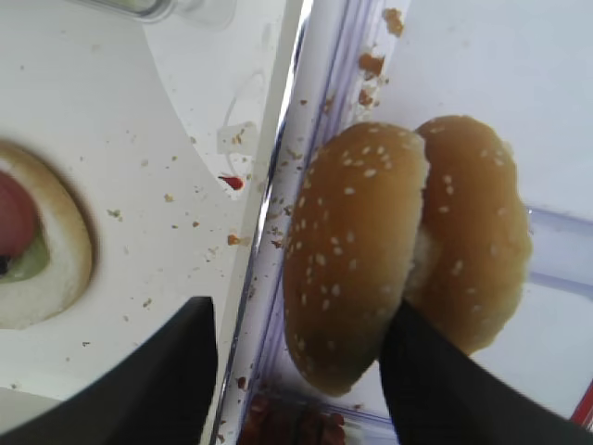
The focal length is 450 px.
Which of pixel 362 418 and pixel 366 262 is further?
pixel 362 418

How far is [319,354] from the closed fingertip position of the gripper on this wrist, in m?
0.008

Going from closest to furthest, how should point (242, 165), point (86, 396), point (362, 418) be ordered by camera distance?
point (86, 396)
point (242, 165)
point (362, 418)

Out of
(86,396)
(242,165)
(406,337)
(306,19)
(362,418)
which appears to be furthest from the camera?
(362,418)

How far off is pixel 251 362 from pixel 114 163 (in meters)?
0.120

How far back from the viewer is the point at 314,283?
0.119 m

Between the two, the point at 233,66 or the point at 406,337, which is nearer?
the point at 406,337

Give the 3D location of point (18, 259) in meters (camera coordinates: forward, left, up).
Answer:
(0.190, 0.117, -0.021)

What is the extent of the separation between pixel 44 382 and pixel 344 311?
209 millimetres

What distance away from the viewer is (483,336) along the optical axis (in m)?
0.125

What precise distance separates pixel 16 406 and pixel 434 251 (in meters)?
0.248

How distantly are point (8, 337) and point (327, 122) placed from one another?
0.198m

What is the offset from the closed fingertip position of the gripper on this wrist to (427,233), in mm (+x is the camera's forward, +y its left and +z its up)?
(7, -36, 26)

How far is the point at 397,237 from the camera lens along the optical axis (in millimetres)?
109

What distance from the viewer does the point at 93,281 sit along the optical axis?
222 millimetres

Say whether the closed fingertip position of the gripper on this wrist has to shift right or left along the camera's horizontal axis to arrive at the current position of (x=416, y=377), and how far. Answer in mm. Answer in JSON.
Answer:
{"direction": "right", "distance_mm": 23}

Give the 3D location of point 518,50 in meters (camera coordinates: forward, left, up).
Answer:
(0.178, -0.086, 0.062)

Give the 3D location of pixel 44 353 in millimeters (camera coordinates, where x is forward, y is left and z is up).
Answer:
(238, 133, -76)

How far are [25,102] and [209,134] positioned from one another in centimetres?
7.9

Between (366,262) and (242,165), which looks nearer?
(366,262)

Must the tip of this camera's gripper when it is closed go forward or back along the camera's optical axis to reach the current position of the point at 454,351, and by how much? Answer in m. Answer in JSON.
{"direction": "back", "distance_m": 0.030}

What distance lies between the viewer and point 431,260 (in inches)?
4.93

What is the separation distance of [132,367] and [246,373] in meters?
0.166

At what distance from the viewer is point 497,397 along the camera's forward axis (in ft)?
0.244

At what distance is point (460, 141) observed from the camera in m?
0.130

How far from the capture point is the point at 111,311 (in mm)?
227

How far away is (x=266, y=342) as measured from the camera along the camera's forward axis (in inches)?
9.09
